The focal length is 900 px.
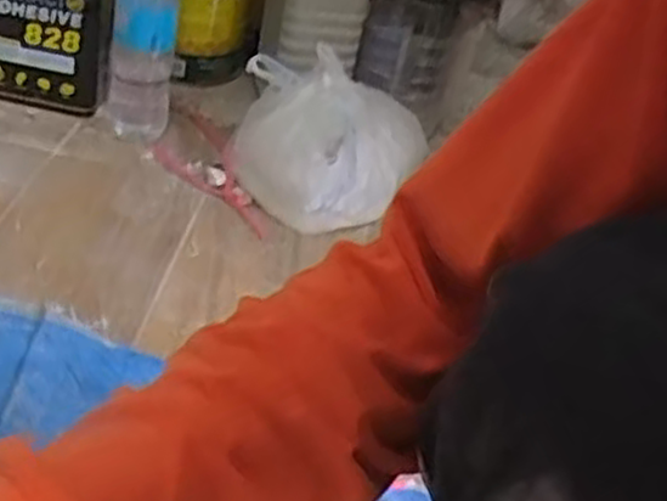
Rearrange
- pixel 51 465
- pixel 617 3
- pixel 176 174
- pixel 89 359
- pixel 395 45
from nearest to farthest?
pixel 51 465 < pixel 617 3 < pixel 89 359 < pixel 176 174 < pixel 395 45

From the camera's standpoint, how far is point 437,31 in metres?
1.41

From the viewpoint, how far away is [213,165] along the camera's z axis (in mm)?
1162

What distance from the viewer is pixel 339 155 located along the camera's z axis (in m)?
1.06

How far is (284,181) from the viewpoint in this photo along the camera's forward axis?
1.11 metres

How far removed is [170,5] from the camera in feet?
3.64

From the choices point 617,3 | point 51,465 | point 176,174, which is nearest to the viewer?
point 51,465

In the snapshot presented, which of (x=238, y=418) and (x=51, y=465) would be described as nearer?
(x=51, y=465)

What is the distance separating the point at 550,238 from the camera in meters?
0.32

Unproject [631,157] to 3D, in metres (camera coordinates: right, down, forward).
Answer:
(0.089, -0.028, 0.294)

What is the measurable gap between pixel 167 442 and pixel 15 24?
38.31 inches

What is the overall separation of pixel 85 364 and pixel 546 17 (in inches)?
29.85

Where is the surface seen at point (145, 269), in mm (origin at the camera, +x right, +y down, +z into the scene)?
(-211, 21, 989)

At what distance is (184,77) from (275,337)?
3.519 feet

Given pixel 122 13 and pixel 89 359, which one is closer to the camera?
pixel 89 359

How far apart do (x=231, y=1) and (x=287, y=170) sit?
325 mm

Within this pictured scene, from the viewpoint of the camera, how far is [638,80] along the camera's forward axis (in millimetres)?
286

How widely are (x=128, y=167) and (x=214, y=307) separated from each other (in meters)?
0.26

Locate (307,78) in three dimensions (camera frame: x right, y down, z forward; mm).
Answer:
(-35, -214, 1149)

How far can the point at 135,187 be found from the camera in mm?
1083

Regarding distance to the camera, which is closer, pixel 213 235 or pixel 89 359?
pixel 89 359

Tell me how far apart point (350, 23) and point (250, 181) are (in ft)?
0.90

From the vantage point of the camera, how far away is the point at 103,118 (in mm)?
1225
